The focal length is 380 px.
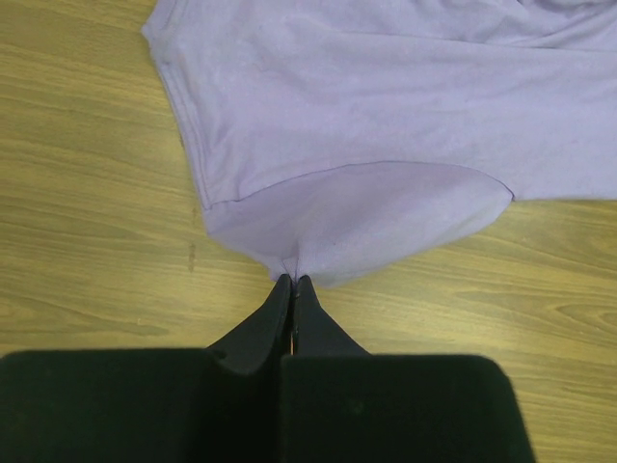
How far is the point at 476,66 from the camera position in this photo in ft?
0.963

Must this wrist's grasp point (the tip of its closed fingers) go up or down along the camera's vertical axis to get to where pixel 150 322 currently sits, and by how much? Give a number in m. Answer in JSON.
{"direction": "down", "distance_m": 0.055}

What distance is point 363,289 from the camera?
32.3 cm

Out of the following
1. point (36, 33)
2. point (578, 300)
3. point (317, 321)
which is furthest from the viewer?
point (578, 300)

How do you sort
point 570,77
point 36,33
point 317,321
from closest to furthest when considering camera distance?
point 317,321 < point 36,33 < point 570,77

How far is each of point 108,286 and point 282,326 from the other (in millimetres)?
261

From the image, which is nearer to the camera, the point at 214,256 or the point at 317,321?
the point at 317,321

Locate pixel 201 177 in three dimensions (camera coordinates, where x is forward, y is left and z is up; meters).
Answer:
(0.292, 0.086, 0.046)

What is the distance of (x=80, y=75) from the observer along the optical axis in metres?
0.283

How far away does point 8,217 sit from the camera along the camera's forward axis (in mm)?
290

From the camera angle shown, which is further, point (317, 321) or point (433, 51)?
point (433, 51)

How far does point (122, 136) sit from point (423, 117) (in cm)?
23.6

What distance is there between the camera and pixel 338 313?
0.324m

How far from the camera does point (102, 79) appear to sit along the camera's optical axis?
0.285 m

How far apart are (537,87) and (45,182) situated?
0.397 meters

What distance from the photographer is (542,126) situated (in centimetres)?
30.7

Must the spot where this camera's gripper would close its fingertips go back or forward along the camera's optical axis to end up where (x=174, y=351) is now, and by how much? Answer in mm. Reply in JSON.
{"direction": "back", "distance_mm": 115}

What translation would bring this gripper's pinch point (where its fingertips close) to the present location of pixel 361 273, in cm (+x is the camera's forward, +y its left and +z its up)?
(15.9, -4.6, -1.3)

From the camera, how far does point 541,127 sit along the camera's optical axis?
0.307 metres

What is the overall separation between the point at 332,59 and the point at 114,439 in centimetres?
29.9

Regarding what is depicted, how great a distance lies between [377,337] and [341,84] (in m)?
0.212

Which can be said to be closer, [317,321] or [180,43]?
[317,321]

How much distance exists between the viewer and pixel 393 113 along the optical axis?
0.297 meters

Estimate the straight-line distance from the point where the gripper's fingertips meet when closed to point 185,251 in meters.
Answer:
0.184

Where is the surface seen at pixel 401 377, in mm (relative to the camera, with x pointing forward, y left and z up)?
(33, -8, -12)

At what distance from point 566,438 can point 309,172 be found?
1.160ft

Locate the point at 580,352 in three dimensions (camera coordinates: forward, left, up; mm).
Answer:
(350, -253, -108)
